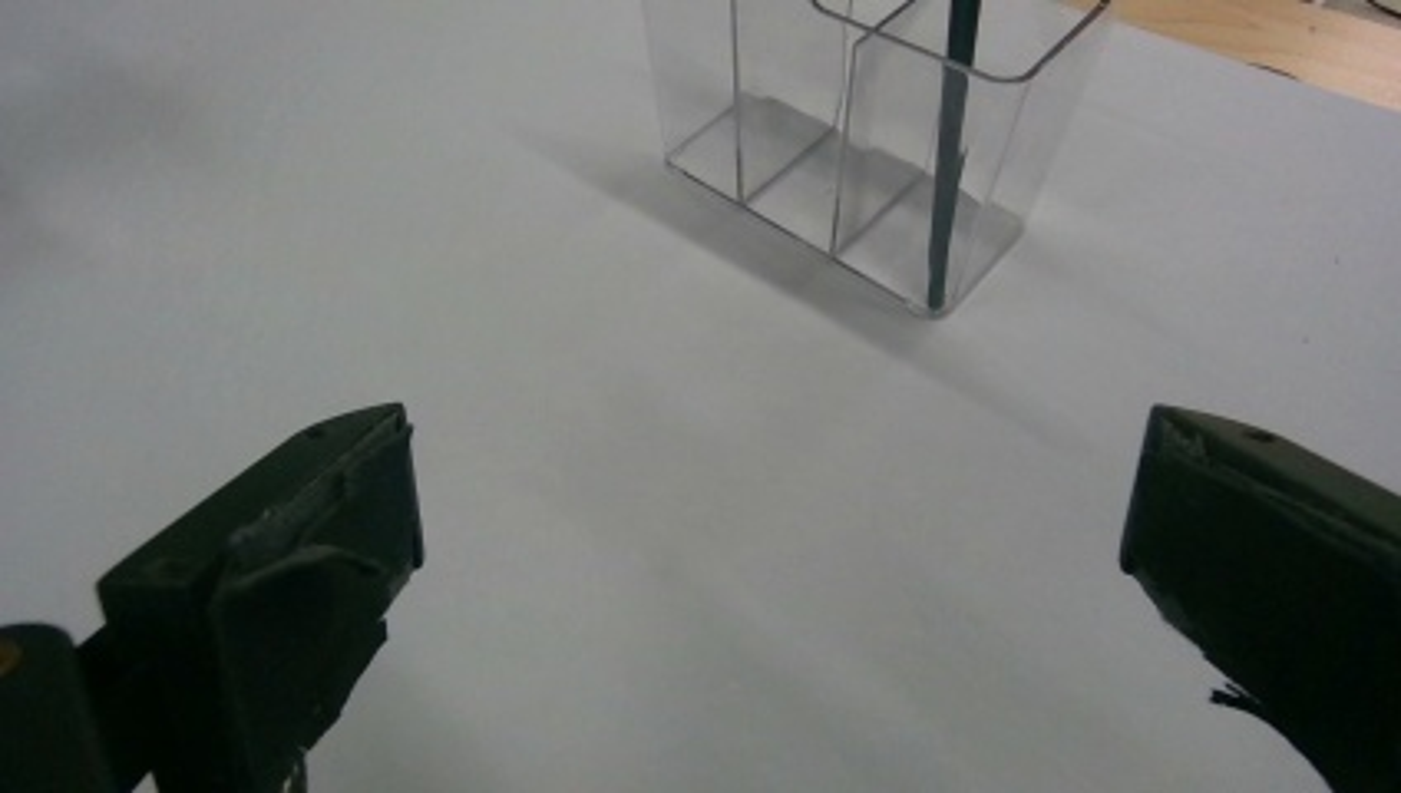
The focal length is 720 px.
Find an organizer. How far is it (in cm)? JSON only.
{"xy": [811, 87], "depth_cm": 19.8}
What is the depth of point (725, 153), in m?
0.246
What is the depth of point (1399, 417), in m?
0.201
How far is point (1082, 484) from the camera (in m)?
0.197
